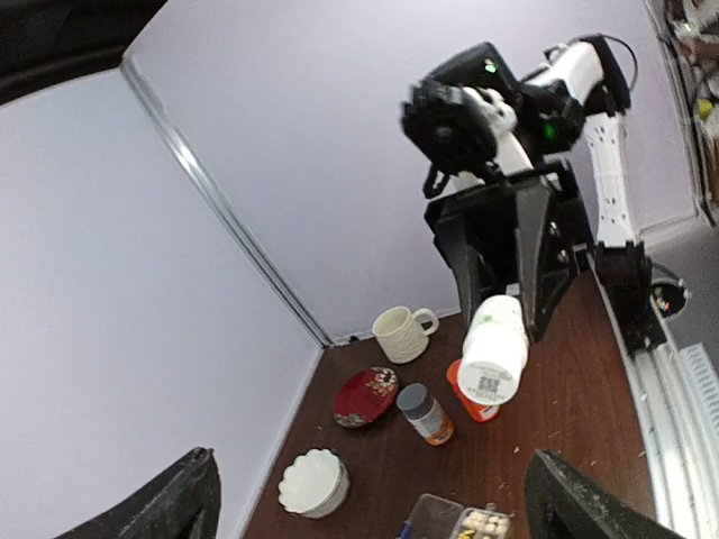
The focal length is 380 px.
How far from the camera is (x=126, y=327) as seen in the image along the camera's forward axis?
0.613 metres

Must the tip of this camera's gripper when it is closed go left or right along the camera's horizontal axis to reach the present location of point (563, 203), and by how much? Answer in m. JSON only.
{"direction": "right", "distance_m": 0.113}

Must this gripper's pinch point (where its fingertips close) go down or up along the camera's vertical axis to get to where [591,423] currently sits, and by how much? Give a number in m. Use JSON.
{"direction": "down", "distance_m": 0.149}

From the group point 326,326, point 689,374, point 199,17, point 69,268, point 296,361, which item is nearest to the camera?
point 689,374

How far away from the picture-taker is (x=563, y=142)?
11.03 inches

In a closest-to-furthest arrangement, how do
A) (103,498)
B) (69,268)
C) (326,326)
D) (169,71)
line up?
(103,498), (69,268), (169,71), (326,326)

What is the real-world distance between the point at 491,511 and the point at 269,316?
70.4cm

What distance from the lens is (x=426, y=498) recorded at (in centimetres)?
49.9

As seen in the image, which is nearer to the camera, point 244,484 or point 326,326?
point 244,484

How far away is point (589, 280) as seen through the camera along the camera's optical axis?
0.668m

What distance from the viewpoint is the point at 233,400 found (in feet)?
2.509

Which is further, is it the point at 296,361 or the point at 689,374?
the point at 296,361

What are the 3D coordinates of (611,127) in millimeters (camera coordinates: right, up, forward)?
(337, 213, 424)

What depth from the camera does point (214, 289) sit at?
0.827 m

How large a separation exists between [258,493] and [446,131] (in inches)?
30.64

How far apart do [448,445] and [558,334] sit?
276 millimetres

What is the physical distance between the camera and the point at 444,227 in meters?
0.219

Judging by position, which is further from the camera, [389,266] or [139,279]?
[389,266]

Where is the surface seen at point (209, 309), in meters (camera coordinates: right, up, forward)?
(-0.360, -0.064, 0.796)

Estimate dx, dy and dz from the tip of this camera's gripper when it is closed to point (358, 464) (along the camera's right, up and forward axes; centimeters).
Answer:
(-2.1, -27.8, 53.5)

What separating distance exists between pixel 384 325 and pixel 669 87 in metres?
0.767

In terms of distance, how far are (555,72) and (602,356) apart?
0.429 metres

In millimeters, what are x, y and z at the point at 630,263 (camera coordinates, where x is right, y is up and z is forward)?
(376, 25, 457)

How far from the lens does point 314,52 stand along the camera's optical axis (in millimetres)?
639

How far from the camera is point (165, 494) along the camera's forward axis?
66 mm

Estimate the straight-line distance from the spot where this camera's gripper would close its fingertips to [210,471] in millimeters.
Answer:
44

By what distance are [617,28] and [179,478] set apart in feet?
2.569
